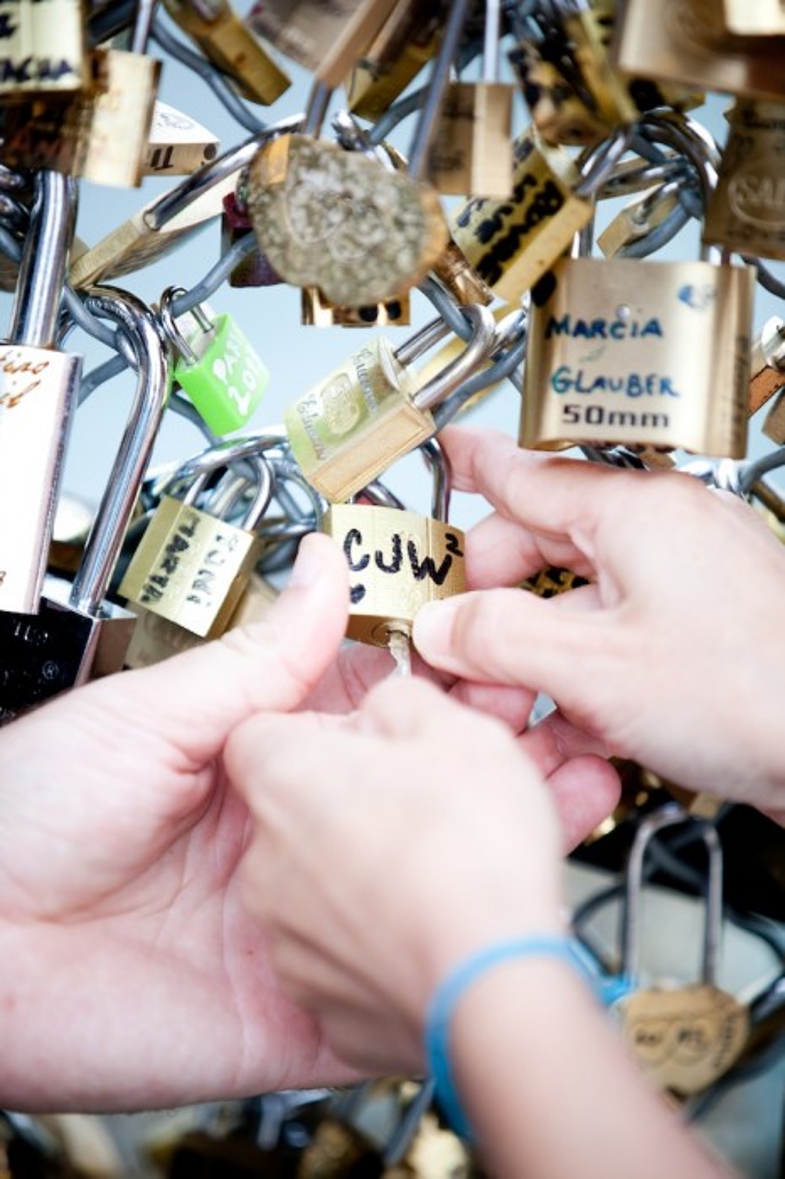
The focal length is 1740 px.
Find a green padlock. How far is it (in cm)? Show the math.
Location: (214, 364)
Opposite edges: (169, 287), (246, 421)
Size in the image = √((246 − 169)² + (421 − 287)²) = 155 px
Actual size ≈ 3.7 cm
Depth = focal length × actual size ÷ size in the image = 1740 × 3.7 ÷ 155 = 41.5 cm
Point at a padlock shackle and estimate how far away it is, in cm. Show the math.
Location: (130, 442)
Opposite edges: (96, 613), (144, 304)
Size in the image = √((144 − 96)² + (613 − 304)²) = 313 px
Actual size ≈ 7.2 cm
Depth = focal length × actual size ÷ size in the image = 1740 × 7.2 ÷ 313 = 40.0 cm
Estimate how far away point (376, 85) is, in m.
0.340
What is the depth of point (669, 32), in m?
0.299
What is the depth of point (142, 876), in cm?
43.0
